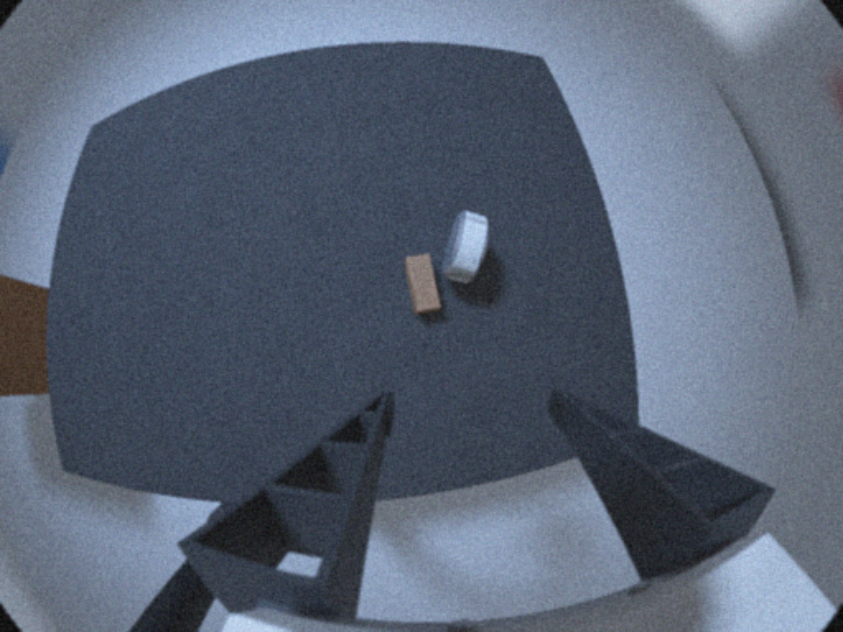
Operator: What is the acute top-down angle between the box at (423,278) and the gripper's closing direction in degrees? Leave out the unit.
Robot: 78
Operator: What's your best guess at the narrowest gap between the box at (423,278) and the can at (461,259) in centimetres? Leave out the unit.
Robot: 1.2
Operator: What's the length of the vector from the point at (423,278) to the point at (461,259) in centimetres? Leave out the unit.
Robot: 5.9
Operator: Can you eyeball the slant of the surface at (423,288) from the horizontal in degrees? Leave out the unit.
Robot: 0
